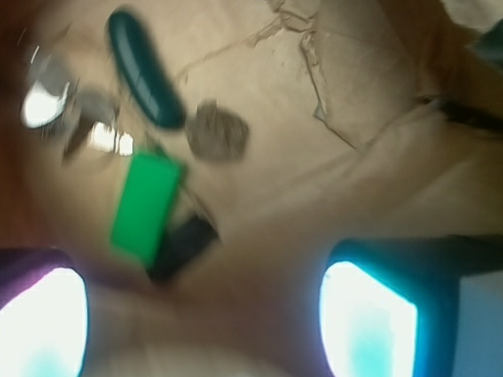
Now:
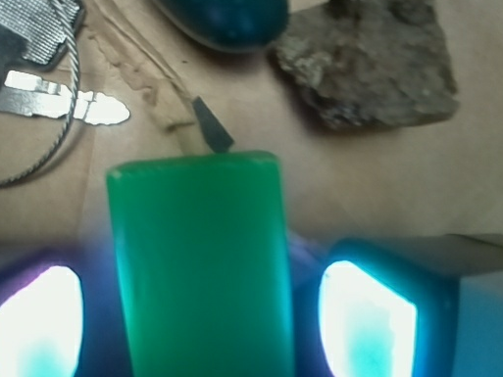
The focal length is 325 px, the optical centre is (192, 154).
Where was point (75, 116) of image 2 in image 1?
[110, 141]
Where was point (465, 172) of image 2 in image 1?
[259, 176]
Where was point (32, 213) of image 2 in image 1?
[94, 171]
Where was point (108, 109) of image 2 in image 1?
[121, 140]
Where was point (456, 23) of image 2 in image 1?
[260, 114]
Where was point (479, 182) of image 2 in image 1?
[266, 181]
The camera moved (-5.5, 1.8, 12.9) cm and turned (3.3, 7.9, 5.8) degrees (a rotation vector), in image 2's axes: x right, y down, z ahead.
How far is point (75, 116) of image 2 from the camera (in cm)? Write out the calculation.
Same point in image 1: (110, 141)
Lens distortion: small
With the camera's turn undone = (110, 141) rotated by (-3.3, -7.9, -5.8) degrees = (60, 171)
Shift in y = 171 − 116 = 55 px
Pixels from centre = 171 − 154 = 17 px
Depth = (focal length × move down − pixels from centre × move ahead) ÷ shift = (325 × 1.8 − 17 × 12.9) ÷ 55 = (585 − 219.3) ÷ 55 = 365.7 ÷ 55 = 6.6 cm
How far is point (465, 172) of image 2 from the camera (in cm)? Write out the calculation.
Same point in image 1: (259, 176)
Lens distortion: too large to triangulate
Estimated depth ≈ 7.8 cm
